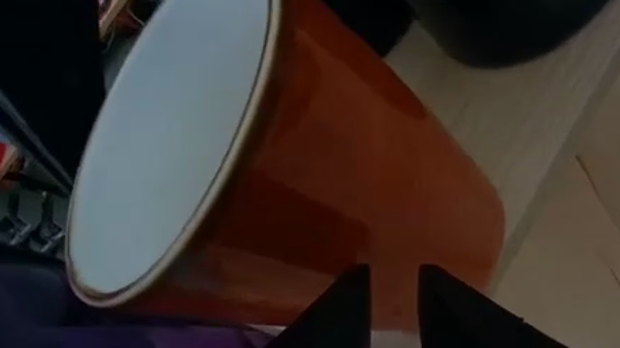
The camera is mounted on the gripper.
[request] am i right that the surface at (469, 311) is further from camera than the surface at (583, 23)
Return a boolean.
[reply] False
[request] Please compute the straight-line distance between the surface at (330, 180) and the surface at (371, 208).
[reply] roughly 0.7 inches
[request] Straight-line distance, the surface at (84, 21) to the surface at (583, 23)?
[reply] Roughly 7.6 inches.
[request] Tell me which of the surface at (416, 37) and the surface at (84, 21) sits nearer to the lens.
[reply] I'd say the surface at (84, 21).
